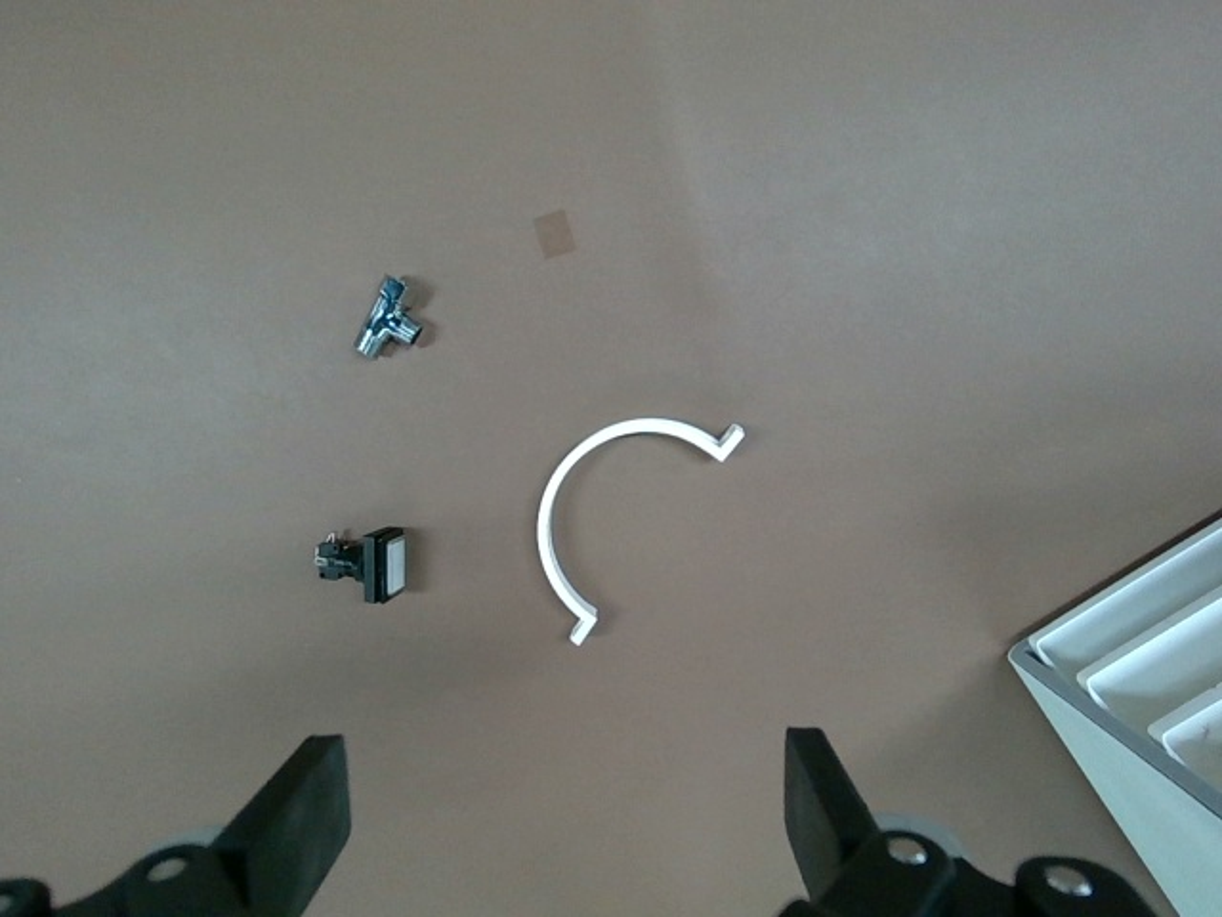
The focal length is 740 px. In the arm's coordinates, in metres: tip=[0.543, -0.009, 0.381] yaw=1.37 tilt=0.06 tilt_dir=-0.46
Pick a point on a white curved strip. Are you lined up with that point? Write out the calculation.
White curved strip: pixel (646, 425)
Going straight down, the gripper lands at: (612, 473)
Gap right in the picture: about 0.025 m
Gap up in the picture: about 0.036 m
Picture right, in the arm's axes = (cos(yaw), sin(yaw)) = (cos(1.37), sin(1.37)) = (0.199, 0.980)
Picture up, in the arm's axes = (-sin(yaw), cos(yaw)) = (-0.980, 0.199)
Move = gap right * picture right + gap up * picture up = 0.025 * (0.199, 0.980) + 0.036 * (-0.980, 0.199) = (-0.030, 0.032) m
New position = tip + move = (0.543, -0.009) + (-0.030, 0.032) = (0.513, 0.023) m
Length of the move = sqrt((-0.030)^2 + 0.032^2) = 0.044 m
Lined up (within 0.02 m)? 0.044 >= 0.02, so no
